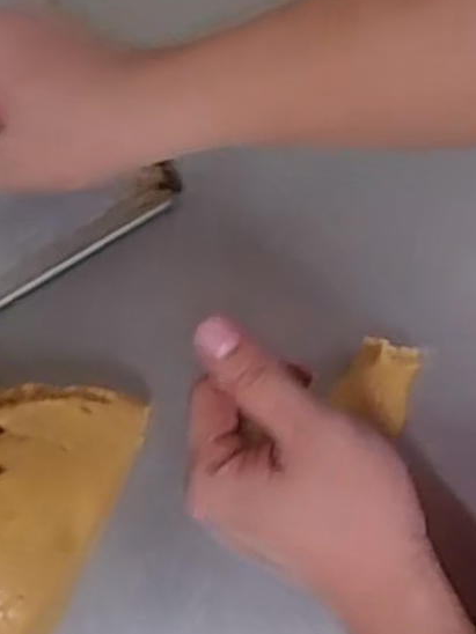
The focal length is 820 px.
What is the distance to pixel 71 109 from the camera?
1.197ft

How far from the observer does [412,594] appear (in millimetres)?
303

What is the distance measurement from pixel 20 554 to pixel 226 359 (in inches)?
5.10

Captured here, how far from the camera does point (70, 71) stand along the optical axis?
14.18 inches

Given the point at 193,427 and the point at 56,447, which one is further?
the point at 56,447

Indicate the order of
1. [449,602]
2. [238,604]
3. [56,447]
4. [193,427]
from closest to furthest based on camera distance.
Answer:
[449,602] → [193,427] → [56,447] → [238,604]

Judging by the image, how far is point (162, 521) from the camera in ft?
1.390

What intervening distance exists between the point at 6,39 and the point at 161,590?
0.280m

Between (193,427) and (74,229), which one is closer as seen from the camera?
(193,427)

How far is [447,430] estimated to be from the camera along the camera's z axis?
473 millimetres

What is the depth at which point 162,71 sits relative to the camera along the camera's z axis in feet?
1.162

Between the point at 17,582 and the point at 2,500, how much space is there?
0.118 feet

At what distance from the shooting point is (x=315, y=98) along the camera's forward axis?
33.3 centimetres

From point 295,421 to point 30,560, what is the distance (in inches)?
5.47

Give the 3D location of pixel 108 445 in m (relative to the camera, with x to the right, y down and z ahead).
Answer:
(-0.063, 0.062, 0.390)

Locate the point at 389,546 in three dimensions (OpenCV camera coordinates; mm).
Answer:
(56, 85, 308)

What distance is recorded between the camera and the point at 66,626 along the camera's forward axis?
408 millimetres

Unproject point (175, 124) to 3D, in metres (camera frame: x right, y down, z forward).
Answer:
(-0.028, -0.085, 0.360)

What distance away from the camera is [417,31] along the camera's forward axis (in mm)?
302

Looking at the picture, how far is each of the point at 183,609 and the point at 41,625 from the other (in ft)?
0.296

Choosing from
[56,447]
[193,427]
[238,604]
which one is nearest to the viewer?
[193,427]

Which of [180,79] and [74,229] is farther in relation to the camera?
[74,229]

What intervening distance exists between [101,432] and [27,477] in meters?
0.043
